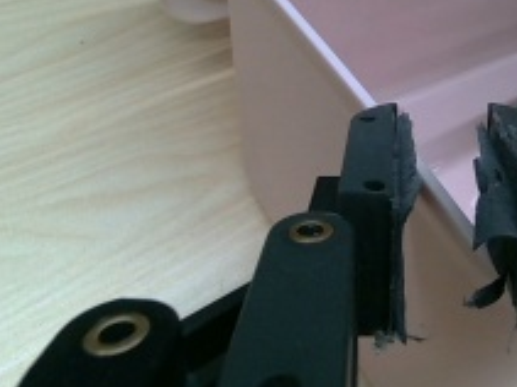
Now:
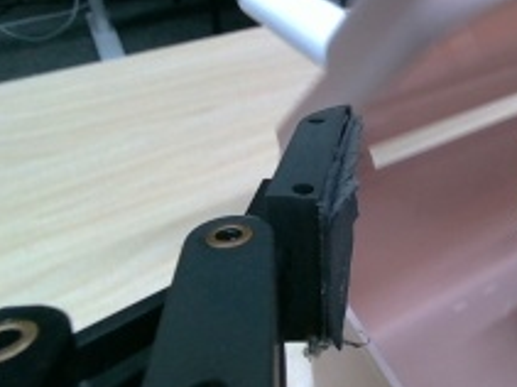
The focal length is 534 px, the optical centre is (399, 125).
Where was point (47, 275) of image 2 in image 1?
out of view
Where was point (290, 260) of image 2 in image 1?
on the gripper
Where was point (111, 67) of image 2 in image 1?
out of view
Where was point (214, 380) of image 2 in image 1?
on the gripper
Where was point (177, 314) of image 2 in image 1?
on the gripper
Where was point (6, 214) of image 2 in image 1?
out of view
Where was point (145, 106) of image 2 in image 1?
out of view
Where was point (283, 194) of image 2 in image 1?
on the gripper
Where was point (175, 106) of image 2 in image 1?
out of view
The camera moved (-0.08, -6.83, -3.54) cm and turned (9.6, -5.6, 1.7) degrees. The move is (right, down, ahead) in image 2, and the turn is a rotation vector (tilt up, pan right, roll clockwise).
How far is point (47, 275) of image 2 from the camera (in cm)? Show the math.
In image 1: out of view, so can't triangulate
Depth by eye ≈ 31.5 cm
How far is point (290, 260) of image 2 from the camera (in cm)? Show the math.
In image 1: it moves with the camera, so can't triangulate
Depth by eye ≈ 7.6 cm
